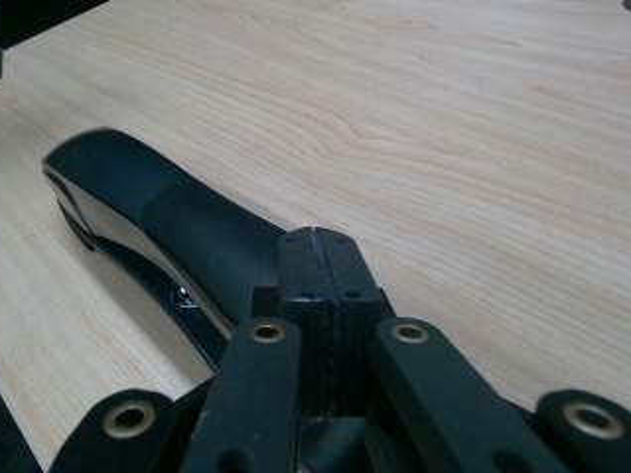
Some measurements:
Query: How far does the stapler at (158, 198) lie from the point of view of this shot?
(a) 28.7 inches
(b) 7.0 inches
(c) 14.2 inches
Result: (b) 7.0 inches
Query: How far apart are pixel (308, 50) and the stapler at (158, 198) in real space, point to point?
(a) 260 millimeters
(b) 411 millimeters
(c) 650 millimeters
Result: (a) 260 millimeters
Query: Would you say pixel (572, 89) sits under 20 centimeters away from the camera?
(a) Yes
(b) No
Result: (b) No
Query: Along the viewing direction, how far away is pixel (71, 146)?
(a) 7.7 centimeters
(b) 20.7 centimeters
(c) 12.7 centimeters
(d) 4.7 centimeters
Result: (b) 20.7 centimeters
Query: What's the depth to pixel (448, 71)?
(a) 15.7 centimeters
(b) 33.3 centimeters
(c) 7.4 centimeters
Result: (b) 33.3 centimeters
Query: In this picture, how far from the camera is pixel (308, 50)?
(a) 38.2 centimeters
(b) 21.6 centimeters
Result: (a) 38.2 centimeters
